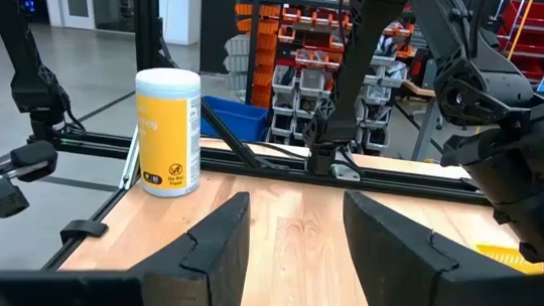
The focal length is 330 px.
Prompt: How far away does pixel (13, 267) sit from the point where this was shot? Give it in cm. Format: JSON
Response: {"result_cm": 139.1}

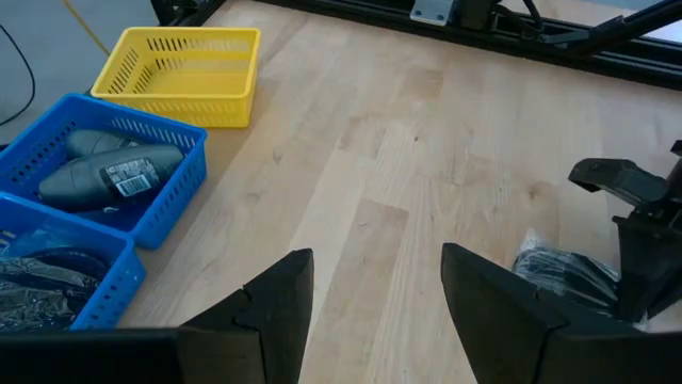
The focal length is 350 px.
Prompt: How far away does pixel (454, 129) sit from the point where this was shot? Give it in cm. Format: JSON
Response: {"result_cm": 39.0}

